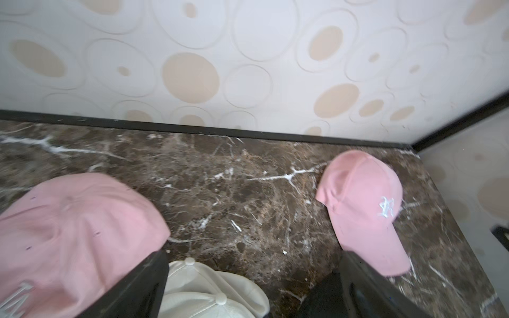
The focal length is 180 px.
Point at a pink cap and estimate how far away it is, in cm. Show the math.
Position in the image: (359, 192)
Edges: (335, 233), (402, 197)
Size in the image = sqrt((402 - 335)^2 + (233 - 197)^2) = 76 px
Actual size: about 15.6 cm
Distance = focal length * actual size / size in the image = 180 * 15.6 / 76 = 36.9 cm
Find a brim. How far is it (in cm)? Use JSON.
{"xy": [375, 243], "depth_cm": 35.9}
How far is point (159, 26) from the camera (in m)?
0.260
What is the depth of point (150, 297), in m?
0.082
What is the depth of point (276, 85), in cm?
37.7
